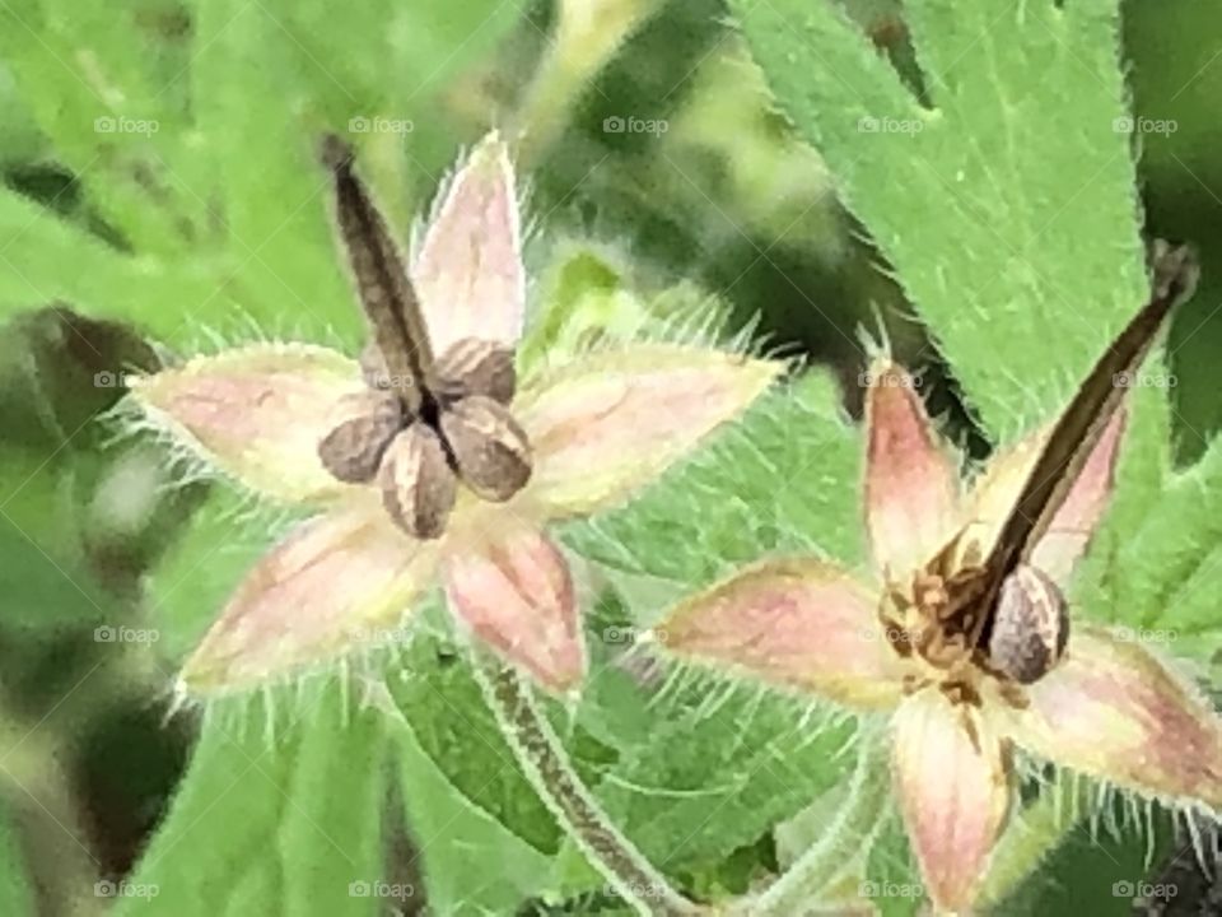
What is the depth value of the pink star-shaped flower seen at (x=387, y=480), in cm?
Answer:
6.1 cm
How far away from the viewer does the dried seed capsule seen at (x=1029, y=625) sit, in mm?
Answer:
60 mm
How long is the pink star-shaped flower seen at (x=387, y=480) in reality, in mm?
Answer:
14 mm
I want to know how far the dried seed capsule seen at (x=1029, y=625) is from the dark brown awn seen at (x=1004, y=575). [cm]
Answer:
0.1 cm
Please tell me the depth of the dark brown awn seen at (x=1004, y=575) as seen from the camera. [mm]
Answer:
60 mm
